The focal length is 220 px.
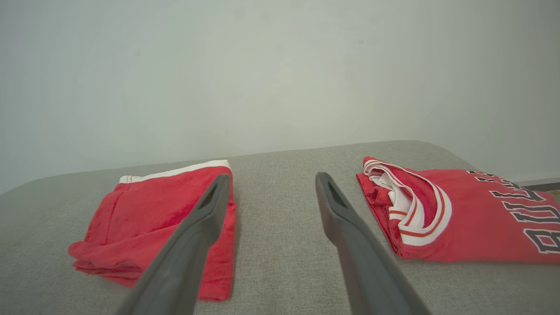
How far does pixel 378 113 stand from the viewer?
62.1cm

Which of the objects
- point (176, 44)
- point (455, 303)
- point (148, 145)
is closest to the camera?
point (455, 303)

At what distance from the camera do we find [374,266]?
0.064 metres

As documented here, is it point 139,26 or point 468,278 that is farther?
point 139,26

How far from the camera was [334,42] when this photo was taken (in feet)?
1.772

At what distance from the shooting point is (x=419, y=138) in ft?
2.136

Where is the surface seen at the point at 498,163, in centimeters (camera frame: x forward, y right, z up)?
(68.8, 73.4, 3.5)

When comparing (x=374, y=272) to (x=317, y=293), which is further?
(x=317, y=293)

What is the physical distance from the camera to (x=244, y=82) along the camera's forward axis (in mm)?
589

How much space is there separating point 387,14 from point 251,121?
1.429ft

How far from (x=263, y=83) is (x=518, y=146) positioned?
83.7 centimetres

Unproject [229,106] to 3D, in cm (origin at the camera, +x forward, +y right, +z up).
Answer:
(61.9, -14.4, 19.6)

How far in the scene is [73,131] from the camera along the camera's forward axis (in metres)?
0.660

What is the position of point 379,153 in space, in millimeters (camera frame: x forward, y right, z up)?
(436, 203, 43)

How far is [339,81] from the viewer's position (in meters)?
0.582

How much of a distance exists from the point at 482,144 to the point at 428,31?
399 millimetres

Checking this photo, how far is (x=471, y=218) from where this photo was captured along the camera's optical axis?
220 mm

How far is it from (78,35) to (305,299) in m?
0.807

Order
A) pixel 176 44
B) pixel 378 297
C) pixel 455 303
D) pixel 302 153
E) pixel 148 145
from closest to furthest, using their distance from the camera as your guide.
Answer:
1. pixel 378 297
2. pixel 455 303
3. pixel 302 153
4. pixel 176 44
5. pixel 148 145

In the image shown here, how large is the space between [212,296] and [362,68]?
0.610 metres

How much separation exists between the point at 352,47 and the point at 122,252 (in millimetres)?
625

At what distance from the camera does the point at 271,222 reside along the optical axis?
279 millimetres

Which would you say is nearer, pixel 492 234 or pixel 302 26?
pixel 492 234
